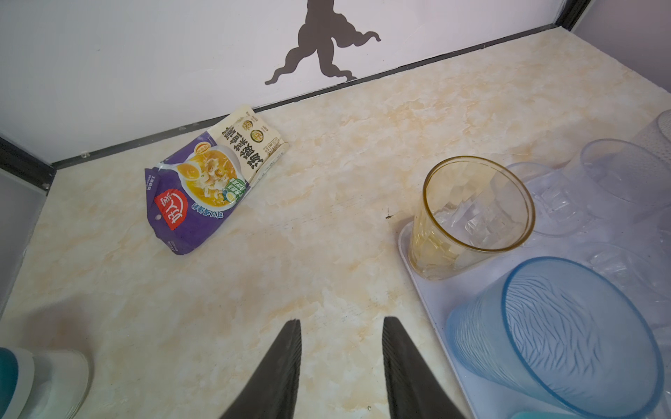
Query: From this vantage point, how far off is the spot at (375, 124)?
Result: The spot at (375, 124) sits about 43.4 cm away.
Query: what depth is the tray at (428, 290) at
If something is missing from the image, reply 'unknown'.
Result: The tray at (428, 290) sits about 28.7 cm away.
